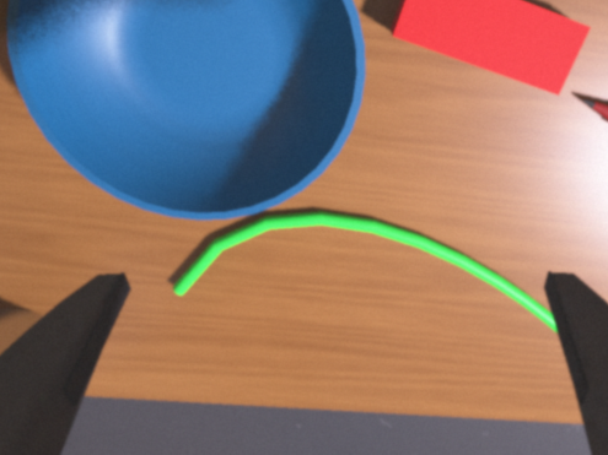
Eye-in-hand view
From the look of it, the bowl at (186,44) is 20.4 cm from the camera.
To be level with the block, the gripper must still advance 10.9 cm.
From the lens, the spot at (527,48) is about 20.2 cm away.
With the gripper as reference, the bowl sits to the left.
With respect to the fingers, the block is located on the right.
